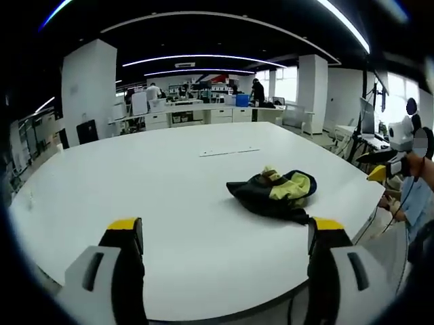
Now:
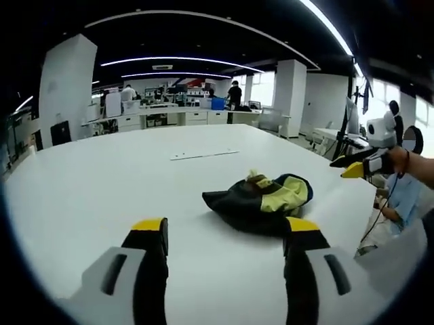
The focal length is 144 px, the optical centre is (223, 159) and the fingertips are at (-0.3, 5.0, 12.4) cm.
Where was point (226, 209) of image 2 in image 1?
[243, 196]
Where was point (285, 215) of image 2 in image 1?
[290, 204]
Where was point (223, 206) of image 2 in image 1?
[240, 193]
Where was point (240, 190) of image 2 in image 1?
[255, 182]
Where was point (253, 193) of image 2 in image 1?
[265, 185]
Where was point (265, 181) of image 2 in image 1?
[275, 175]
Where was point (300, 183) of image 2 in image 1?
[304, 179]
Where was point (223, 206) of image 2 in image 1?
[240, 194]
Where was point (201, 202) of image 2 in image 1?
[225, 190]
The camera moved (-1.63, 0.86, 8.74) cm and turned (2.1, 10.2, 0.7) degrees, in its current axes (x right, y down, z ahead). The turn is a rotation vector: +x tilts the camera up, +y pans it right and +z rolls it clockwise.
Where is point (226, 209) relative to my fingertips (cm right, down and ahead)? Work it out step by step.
Same point in image 1: (243, 196)
Lens distortion: small
Corrected for the turn = (243, 196) rotated by (-2.1, -10.2, -0.7) degrees = (218, 201)
Shift in x = 218 - 226 = -8 px, too small to triangulate
Depth ≈ 25.2 cm
Right of the camera ≈ 0.6 cm
Down from the camera ≈ 9.1 cm
From the fingertips = (right, down, depth) - fingertips = (0.6, 9.1, 25.2) - (-0.3, 5.0, 12.4) = (0.9, 4.1, 12.8) cm
Would closing now pinch that exact spot? no
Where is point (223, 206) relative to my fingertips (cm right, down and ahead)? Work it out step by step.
Same point in image 1: (240, 193)
Lens distortion: small
Corrected for the turn = (240, 193) rotated by (-2.1, -10.2, -0.7) degrees = (215, 198)
Shift in x = 215 - 223 = -8 px, too small to triangulate
Depth ≈ 25.4 cm
Right of the camera ≈ 0.0 cm
Down from the camera ≈ 8.5 cm
From the fingertips = (right, down, depth) - fingertips = (0.0, 8.5, 25.4) - (-0.3, 5.0, 12.4) = (0.3, 3.5, 13.0) cm
Would closing now pinch that exact spot? no
